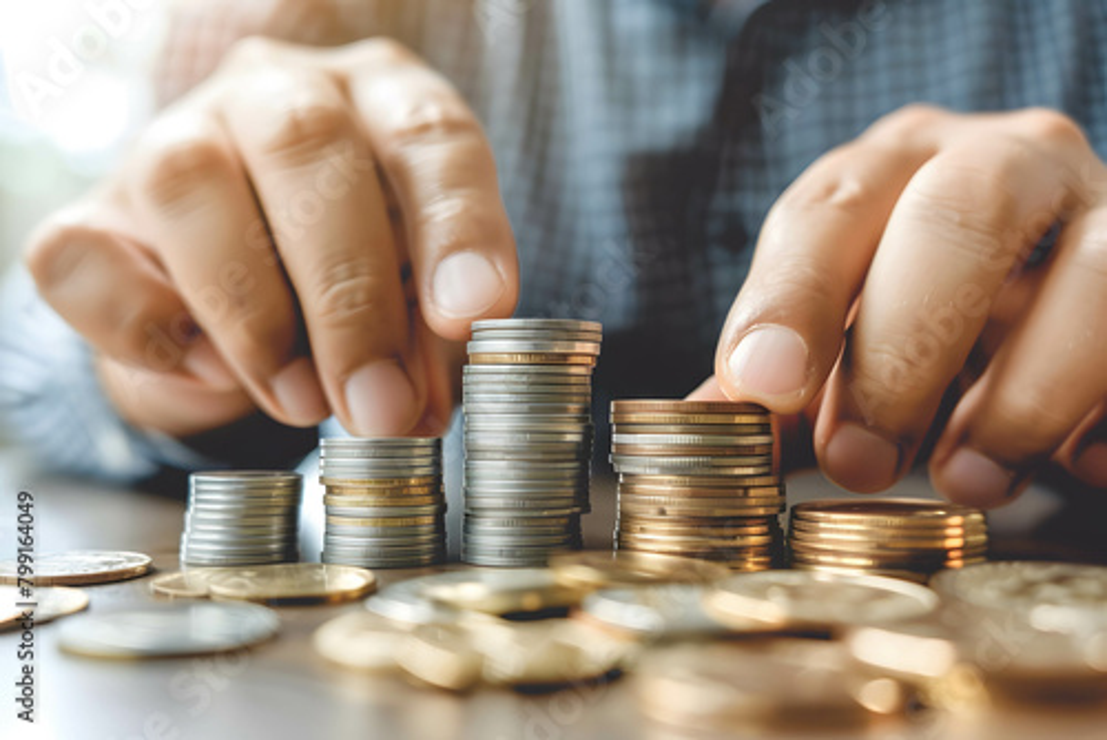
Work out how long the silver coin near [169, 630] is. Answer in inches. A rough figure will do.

1 inch.

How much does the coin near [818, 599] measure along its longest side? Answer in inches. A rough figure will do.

1 inch.

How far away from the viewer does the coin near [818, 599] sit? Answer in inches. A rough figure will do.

7 inches.

